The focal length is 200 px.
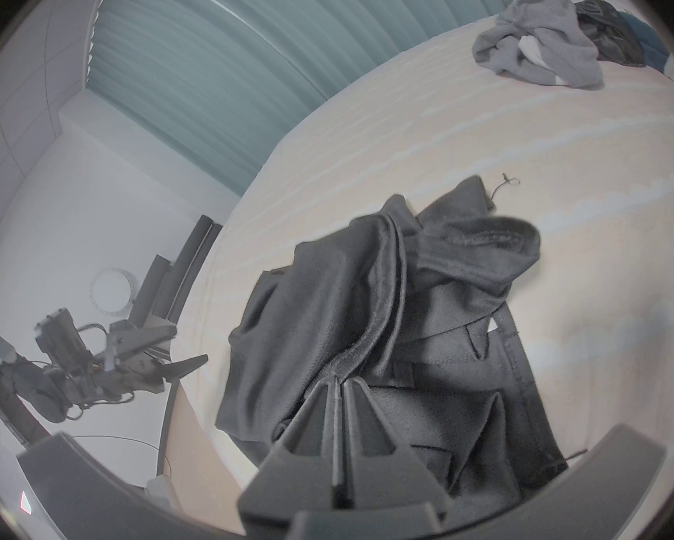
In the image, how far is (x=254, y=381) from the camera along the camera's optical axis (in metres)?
0.127

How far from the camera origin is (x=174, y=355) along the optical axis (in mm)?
552

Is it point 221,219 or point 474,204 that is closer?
point 474,204

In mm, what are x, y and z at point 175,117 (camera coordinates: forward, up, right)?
(1356, 1506, -1587)

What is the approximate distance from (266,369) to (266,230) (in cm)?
33.1

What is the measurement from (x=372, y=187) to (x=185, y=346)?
2.052 ft

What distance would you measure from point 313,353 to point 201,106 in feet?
7.318

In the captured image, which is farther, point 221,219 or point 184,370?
point 221,219

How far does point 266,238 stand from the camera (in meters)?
0.385

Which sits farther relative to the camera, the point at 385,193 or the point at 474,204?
the point at 385,193

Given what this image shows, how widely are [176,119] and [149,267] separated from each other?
154.3 centimetres

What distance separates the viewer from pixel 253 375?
127mm

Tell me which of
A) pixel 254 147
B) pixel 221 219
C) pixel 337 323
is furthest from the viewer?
pixel 221 219

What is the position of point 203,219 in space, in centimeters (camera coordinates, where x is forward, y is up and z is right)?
(204.7, 59.1, -153.6)

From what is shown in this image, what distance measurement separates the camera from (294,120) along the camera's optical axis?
1.373 m

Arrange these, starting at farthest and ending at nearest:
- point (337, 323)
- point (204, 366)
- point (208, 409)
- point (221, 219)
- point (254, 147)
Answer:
point (221, 219) > point (254, 147) > point (204, 366) > point (208, 409) > point (337, 323)

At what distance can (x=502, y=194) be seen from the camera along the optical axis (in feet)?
0.386

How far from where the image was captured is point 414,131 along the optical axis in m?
0.227

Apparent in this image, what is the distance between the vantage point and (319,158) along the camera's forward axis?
0.413m

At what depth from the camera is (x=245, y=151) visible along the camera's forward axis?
5.656ft

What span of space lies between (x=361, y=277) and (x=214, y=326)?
392 millimetres

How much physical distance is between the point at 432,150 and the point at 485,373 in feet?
0.695

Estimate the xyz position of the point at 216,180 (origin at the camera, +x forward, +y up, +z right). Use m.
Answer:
(2.134, 1.091, -1.471)
